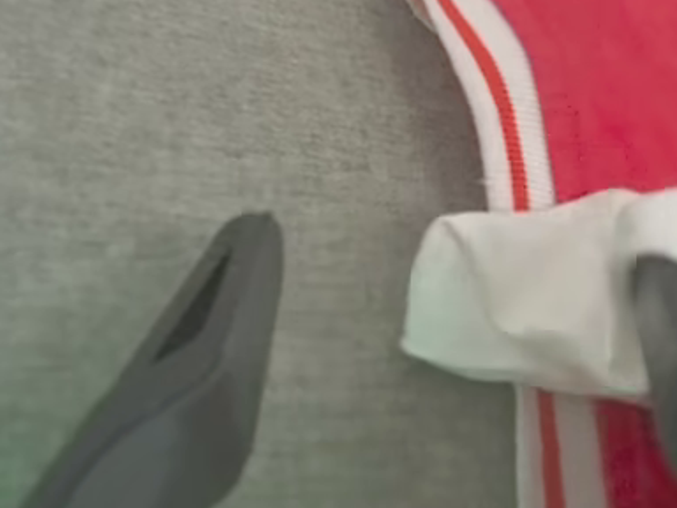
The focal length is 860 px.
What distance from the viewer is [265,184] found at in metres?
0.138

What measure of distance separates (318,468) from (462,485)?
0.072ft

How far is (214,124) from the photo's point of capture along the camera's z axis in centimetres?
14.1

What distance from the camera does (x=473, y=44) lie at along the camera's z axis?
0.146m

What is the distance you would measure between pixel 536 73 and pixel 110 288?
80 millimetres

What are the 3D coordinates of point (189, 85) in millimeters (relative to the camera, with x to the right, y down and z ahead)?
(-24, -27, 142)

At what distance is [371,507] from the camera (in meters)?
0.122

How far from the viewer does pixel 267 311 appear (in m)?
0.100

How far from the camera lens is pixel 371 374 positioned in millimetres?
130

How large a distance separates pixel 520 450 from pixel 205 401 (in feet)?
0.210

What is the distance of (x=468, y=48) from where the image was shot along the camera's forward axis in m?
0.145

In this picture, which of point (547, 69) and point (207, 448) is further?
point (547, 69)

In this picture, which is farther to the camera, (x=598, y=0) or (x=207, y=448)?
(x=598, y=0)

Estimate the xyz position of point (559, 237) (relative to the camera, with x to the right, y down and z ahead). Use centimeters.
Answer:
(3.1, -0.2, 11.7)

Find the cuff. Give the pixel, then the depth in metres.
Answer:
(538, 302), 0.117 metres

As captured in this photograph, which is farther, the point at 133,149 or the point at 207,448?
the point at 133,149

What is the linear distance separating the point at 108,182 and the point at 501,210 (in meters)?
0.059

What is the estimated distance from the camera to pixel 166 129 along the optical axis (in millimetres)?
137
